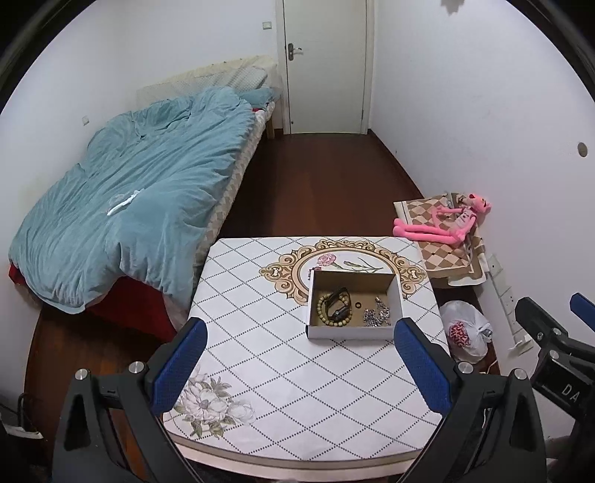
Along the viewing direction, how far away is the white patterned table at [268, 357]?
16.0 in
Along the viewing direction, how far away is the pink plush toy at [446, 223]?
37.1 in
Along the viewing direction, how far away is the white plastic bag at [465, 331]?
25.3 in
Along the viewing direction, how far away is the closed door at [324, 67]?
66.1 in
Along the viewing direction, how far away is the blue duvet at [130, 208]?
17.7 in
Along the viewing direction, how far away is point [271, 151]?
78.8 in
